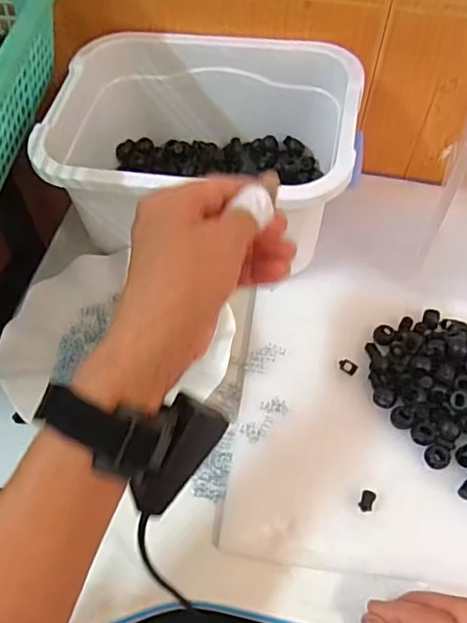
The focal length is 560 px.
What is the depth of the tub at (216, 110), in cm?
49.7
